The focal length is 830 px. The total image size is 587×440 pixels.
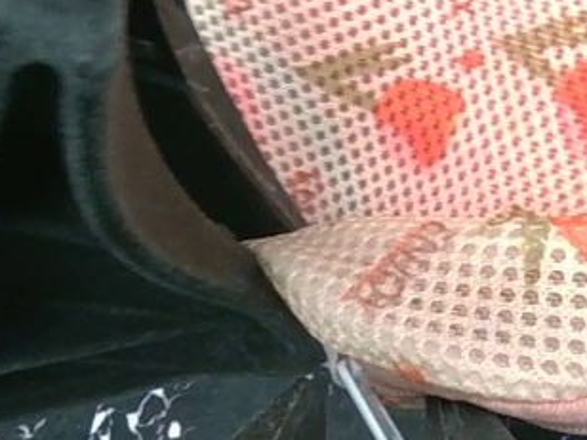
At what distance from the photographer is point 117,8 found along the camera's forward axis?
7.6cm

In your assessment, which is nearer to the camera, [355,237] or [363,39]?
[355,237]

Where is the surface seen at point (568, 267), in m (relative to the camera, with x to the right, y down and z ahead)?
(0.040, 0.007, 0.116)

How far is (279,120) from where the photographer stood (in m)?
0.19

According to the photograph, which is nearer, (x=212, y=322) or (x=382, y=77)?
(x=212, y=322)

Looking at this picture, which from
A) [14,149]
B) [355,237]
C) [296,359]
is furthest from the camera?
[296,359]

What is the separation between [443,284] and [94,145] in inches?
2.32

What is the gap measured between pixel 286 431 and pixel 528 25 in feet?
0.32

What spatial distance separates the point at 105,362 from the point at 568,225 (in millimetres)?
85

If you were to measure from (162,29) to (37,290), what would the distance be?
0.144ft

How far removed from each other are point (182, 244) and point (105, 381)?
0.05 meters

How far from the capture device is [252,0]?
191 millimetres

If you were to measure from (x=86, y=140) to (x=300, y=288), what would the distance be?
61 millimetres

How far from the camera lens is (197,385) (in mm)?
229

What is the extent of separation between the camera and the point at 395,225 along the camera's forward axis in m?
0.14

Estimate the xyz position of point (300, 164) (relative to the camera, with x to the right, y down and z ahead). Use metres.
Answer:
(0.002, -0.012, 0.186)

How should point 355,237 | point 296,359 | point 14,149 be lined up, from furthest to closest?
point 296,359 > point 355,237 > point 14,149

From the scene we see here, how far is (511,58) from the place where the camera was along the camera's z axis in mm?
165

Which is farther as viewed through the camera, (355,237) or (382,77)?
(382,77)

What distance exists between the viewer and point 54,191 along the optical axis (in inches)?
4.46

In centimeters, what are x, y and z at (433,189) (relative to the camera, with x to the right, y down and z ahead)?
(2.9, -0.6, 17.1)

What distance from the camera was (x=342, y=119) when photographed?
184 millimetres

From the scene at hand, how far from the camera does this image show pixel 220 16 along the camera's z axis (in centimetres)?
19.4
